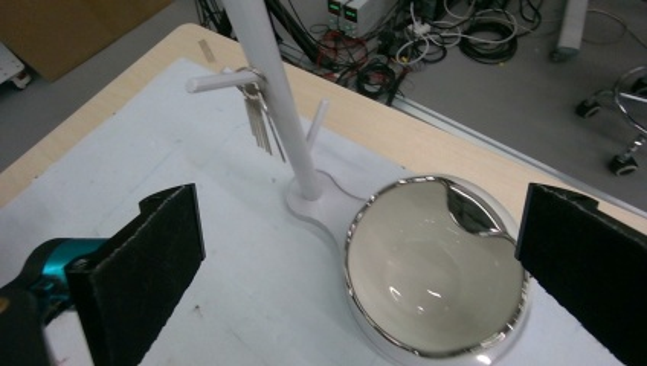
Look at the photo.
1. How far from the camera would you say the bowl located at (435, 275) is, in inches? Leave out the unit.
12
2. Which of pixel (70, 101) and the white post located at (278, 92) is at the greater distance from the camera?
pixel (70, 101)
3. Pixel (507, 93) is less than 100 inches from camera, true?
yes
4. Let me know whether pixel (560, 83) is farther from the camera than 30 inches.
yes
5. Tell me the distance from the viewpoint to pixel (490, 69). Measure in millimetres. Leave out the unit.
1290
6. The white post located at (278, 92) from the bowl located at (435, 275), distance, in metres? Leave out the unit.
0.21
